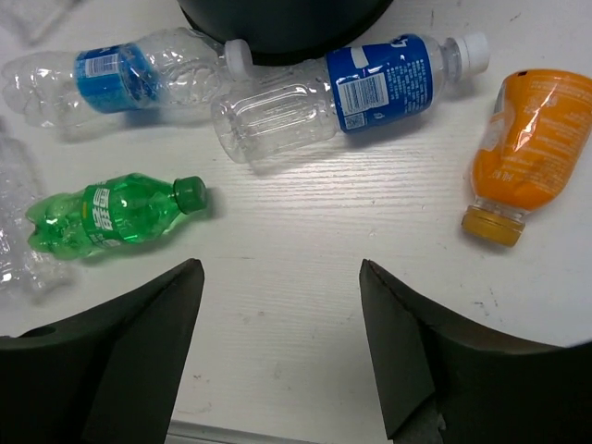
If you push the orange bottle at 535,138 sideways from its left side, as seen from the camera, does it move away from the gripper or toward the gripper?
[A] toward the gripper
[B] away from the gripper
B

Suppose the orange bottle at 535,138 slid a tiny bit right within the picture. Would its on-screen distance from the blue-labelled bottle at 358,88 grow?
[A] no
[B] yes
B

Would it be wrong to say the gripper is to the right of the blue-labelled bottle at 358,88 in the wrist camera image?
[A] yes
[B] no
A

